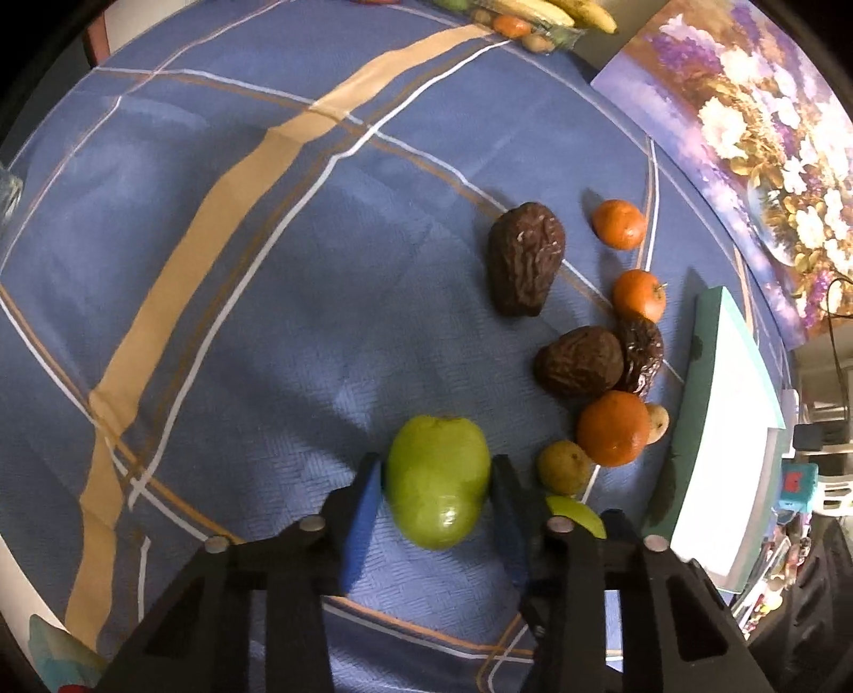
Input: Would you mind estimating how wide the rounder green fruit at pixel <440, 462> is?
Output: 35 mm.
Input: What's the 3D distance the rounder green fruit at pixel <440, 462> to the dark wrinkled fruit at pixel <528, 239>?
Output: 98 mm.
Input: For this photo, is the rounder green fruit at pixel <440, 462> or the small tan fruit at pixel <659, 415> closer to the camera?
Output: The rounder green fruit.
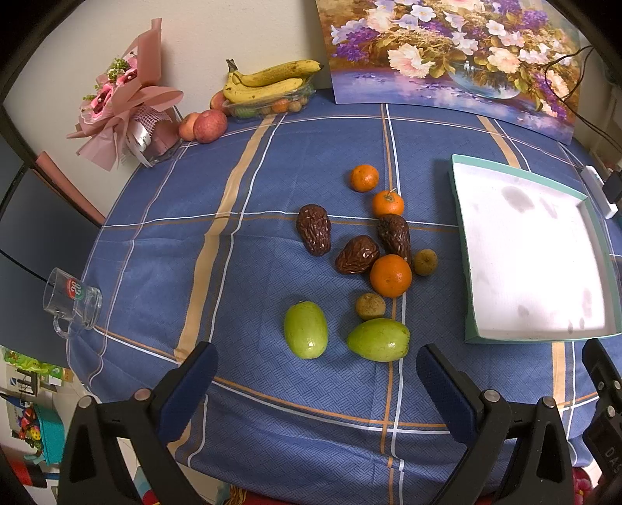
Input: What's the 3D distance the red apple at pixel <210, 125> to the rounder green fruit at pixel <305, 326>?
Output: 426 mm.
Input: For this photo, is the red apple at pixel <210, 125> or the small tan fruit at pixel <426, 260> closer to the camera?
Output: The small tan fruit.
